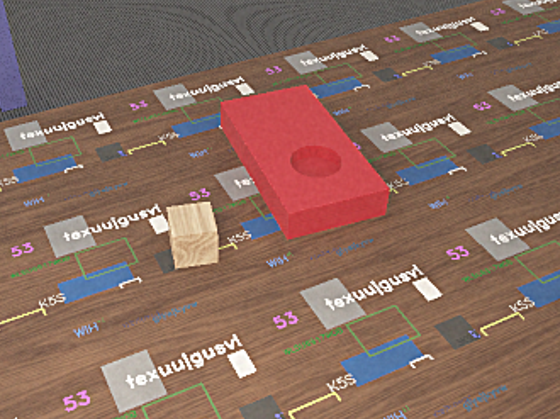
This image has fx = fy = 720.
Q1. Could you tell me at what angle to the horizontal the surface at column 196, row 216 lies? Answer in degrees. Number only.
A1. 0

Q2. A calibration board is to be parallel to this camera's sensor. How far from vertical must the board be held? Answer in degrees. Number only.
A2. 42

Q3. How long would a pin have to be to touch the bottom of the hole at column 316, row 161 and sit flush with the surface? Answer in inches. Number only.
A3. 0.5

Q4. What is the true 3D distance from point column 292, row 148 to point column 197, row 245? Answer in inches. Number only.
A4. 5.7

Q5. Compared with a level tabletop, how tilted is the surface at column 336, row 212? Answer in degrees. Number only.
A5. 90

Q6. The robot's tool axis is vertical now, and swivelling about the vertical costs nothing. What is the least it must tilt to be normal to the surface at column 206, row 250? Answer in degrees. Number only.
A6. 90

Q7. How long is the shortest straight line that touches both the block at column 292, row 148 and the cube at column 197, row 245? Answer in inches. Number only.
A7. 2.3

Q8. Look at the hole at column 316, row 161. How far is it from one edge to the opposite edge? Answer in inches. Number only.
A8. 1.8

